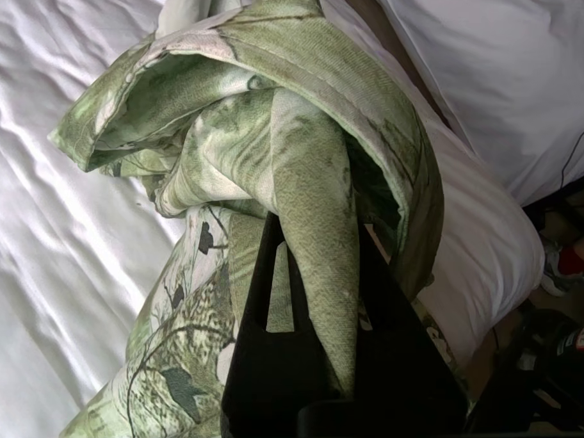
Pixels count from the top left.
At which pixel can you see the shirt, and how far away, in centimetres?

(259, 116), 11.1 centimetres

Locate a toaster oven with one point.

toaster oven not found

